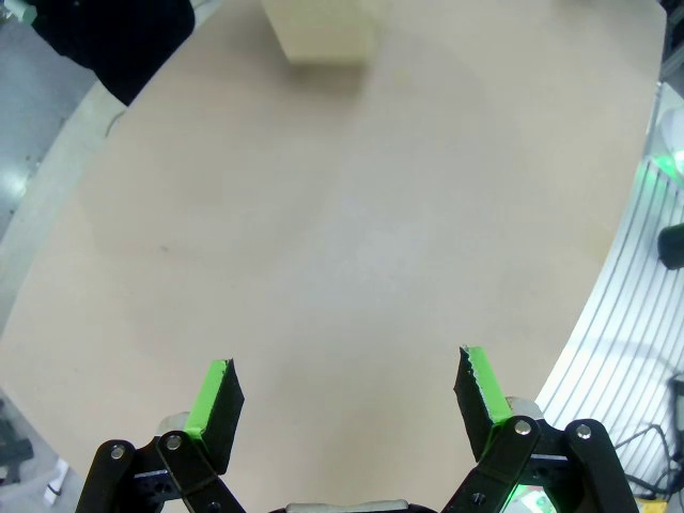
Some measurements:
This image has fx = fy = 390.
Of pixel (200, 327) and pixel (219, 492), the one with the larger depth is pixel (200, 327).
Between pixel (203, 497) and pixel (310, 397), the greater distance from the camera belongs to pixel (310, 397).
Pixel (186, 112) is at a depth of 43 centimetres.
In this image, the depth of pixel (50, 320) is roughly 39 centimetres.
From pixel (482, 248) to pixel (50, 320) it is 53 centimetres.
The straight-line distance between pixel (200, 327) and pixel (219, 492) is 34 centimetres.
